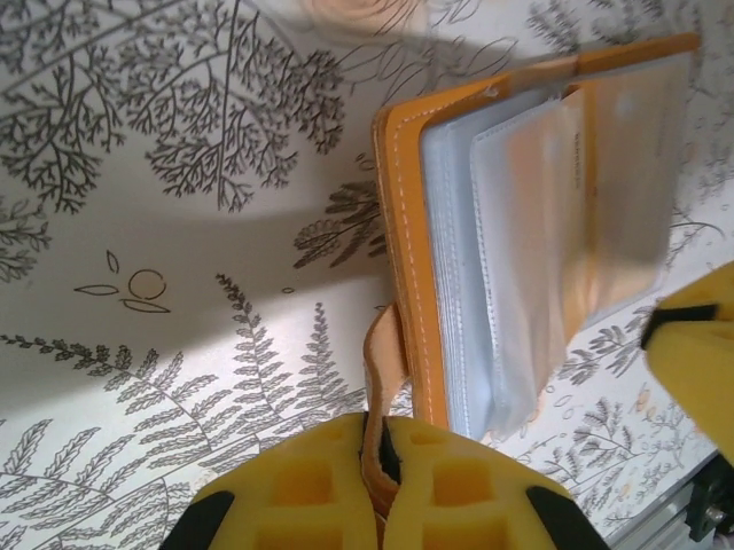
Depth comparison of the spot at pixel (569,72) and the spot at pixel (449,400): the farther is the spot at pixel (569,72).
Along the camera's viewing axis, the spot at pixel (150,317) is 0.102 m out.
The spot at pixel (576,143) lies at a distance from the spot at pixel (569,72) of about 0.023 m.
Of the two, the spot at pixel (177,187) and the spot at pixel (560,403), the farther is the spot at pixel (560,403).
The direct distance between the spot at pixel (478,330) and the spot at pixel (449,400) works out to 0.020 m.
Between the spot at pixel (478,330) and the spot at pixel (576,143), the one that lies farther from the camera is the spot at pixel (576,143).
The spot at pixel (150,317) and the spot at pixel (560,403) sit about 0.178 m from each other.
